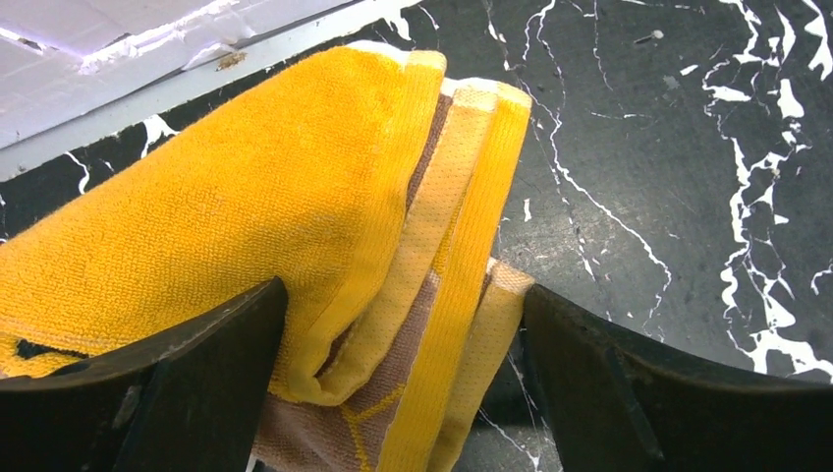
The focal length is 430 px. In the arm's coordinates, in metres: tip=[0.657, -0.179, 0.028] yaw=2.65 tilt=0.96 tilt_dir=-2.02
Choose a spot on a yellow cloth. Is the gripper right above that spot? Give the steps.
Yellow cloth: at (331, 187)
Spot straight below the gripper: (403, 293)
Gap right in the picture ≈ -0.021 m
Gap up in the picture ≈ 0.033 m
Picture right, in the arm's axes = (cos(yaw), sin(yaw)) = (cos(2.65), sin(2.65)) = (-0.882, 0.472)
Picture up, in the arm's axes = (-sin(yaw), cos(yaw)) = (-0.472, -0.882)
Move = gap right × picture right + gap up × picture up = -0.021 × (-0.882, 0.472) + 0.033 × (-0.472, -0.882) = (0.003, -0.039) m
Target = tip + move = (0.657, -0.179) + (0.003, -0.039) = (0.660, -0.218) m
Length of the move = √(0.003² + (-0.039)²) = 0.039 m
Lined up (within 0.02 m)? 0.039 ≥ 0.02, so no
